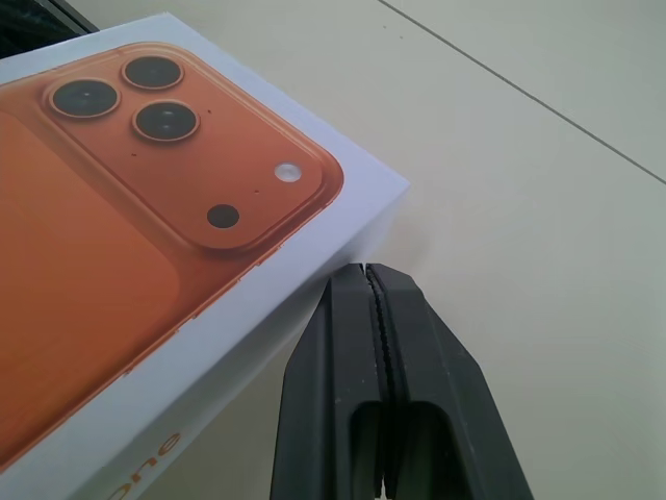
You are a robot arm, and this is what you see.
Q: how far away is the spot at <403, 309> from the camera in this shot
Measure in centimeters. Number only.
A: 7.3
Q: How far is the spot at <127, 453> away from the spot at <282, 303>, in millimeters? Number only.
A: 35
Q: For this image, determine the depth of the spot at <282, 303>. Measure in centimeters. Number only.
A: 7.9
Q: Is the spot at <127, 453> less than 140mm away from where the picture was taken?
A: yes
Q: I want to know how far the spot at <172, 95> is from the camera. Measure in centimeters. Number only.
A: 10.3
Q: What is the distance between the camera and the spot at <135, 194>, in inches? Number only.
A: 3.4
